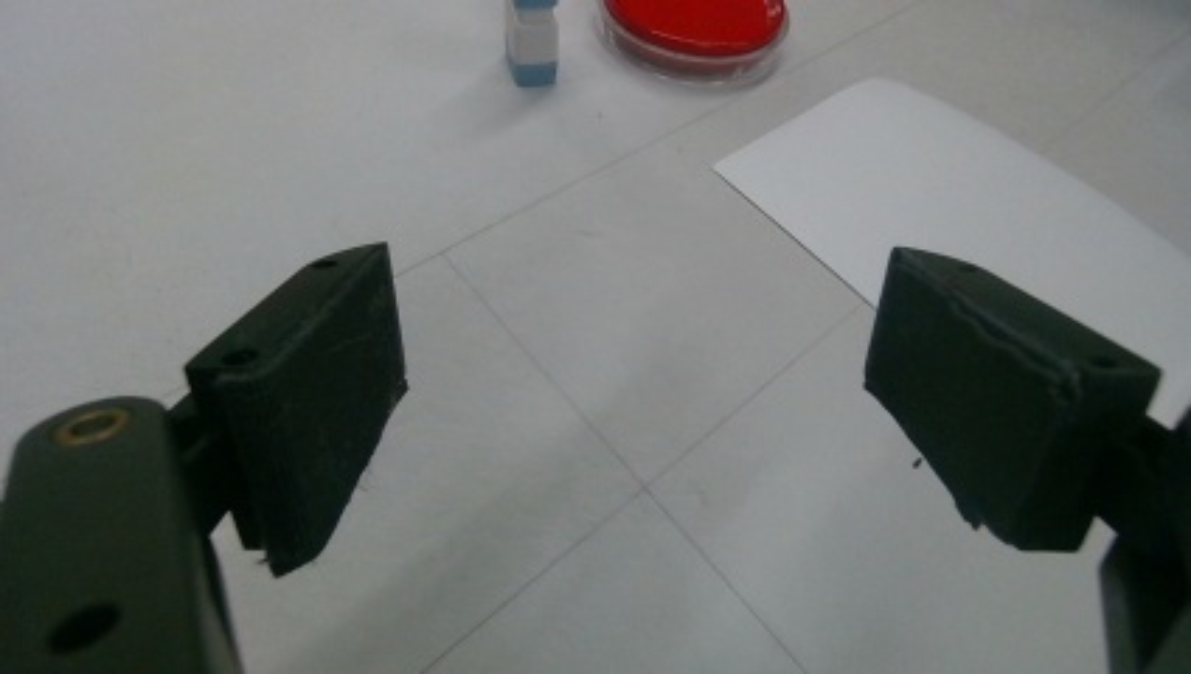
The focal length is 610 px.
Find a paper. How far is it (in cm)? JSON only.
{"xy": [959, 183], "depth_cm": 22.0}
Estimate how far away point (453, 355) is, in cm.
16.5
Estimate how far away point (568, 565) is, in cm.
14.0
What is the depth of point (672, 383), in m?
0.168
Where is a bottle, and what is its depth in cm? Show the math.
Location: (529, 43)
Edge pixels: (507, 43), (557, 43)
Span in the image = 557 − 507 = 50 px
Physical span ≈ 1.8 cm
Depth = focal length × physical span ÷ span in the image = 610 × 1.8 ÷ 50 = 22.0 cm
